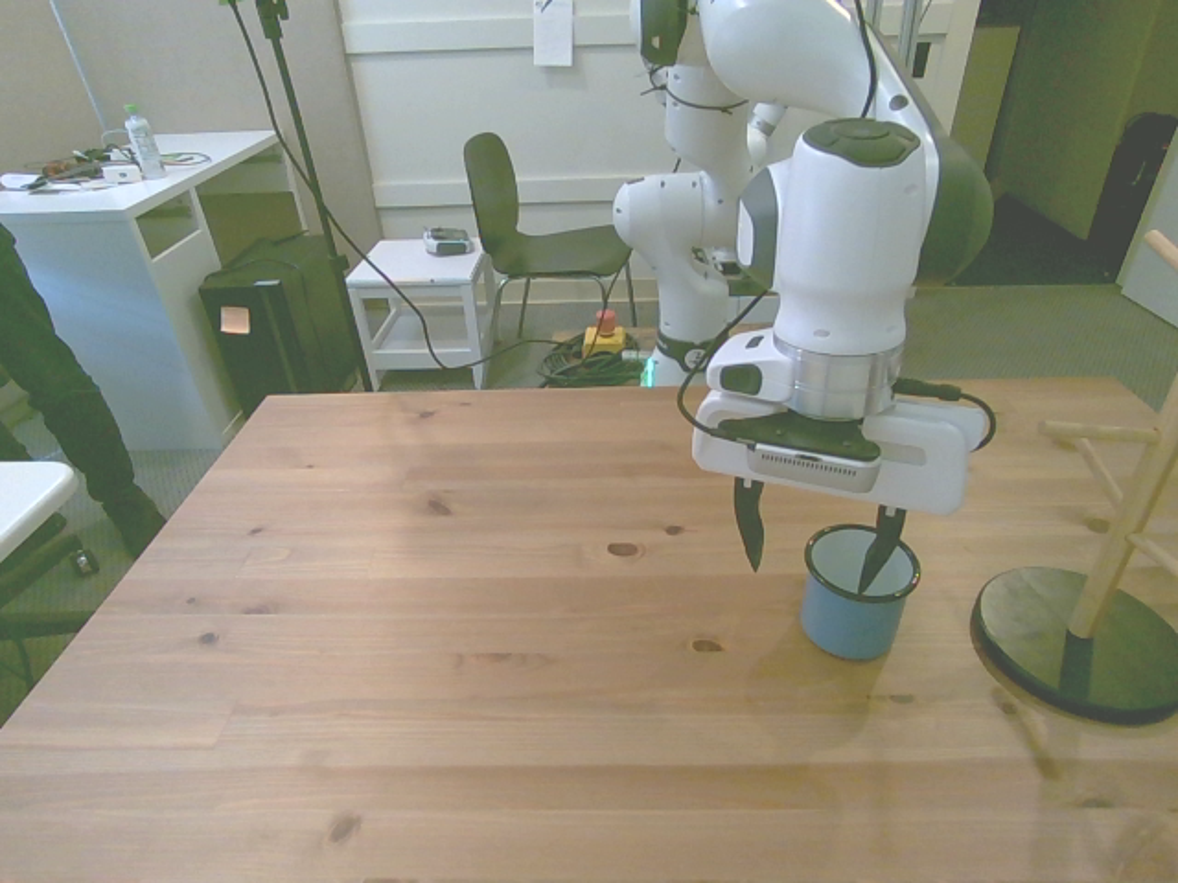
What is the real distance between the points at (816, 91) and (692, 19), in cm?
20.2
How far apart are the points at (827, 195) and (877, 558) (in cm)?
28.2
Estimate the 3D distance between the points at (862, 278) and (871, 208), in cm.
4.1
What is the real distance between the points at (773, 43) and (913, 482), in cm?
38.1
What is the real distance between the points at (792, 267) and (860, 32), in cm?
27.5
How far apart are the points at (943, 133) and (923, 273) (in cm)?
11.2
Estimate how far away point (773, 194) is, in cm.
49.3
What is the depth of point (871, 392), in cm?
47.5
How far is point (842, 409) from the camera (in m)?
0.480
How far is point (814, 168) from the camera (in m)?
0.426
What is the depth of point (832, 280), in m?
0.440
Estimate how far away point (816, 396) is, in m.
0.481
